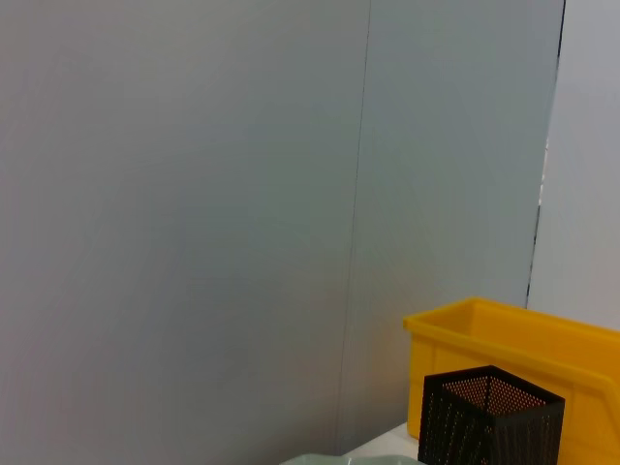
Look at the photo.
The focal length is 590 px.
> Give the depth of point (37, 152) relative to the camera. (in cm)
around 35.8 cm
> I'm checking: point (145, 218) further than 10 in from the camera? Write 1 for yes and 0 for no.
1
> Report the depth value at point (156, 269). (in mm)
around 427 mm
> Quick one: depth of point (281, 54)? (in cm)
around 47.4 cm
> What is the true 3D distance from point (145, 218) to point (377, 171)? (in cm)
around 25.0 cm
